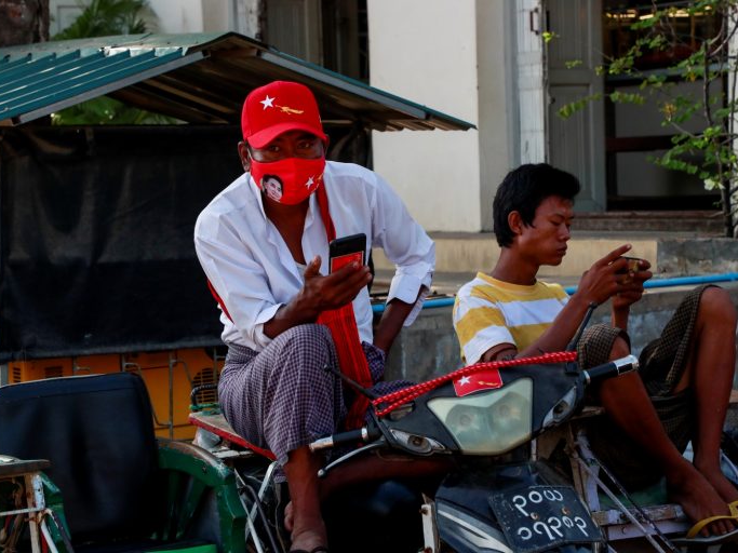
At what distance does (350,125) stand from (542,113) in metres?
3.49

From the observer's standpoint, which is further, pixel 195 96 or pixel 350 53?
pixel 350 53

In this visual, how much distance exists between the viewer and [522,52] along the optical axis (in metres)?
10.6

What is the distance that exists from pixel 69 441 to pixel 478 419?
5.32ft

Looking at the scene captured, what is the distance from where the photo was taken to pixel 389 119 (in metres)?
7.48

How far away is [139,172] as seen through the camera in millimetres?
7001

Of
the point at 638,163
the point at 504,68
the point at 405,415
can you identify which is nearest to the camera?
the point at 405,415

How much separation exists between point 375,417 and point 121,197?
3.73m

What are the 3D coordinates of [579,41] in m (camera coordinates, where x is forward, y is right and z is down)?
(11.00, 1.77, -1.97)

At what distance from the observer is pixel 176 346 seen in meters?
6.97

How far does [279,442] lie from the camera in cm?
375

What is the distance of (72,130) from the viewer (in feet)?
22.3

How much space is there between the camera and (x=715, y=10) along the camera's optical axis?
8.44 m

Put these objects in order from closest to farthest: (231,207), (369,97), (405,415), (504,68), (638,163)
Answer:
(405,415)
(231,207)
(369,97)
(504,68)
(638,163)

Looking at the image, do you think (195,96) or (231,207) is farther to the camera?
(195,96)

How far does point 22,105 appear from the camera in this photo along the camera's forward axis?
20.1 ft

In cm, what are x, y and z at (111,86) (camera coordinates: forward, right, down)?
(627, -123, -91)

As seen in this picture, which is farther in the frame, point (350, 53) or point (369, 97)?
point (350, 53)

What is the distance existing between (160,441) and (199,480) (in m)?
0.40

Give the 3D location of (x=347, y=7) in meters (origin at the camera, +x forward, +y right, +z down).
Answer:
(14.41, -0.24, -2.97)

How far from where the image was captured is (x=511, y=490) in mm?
3485

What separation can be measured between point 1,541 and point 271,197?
134cm

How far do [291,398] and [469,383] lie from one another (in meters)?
0.54
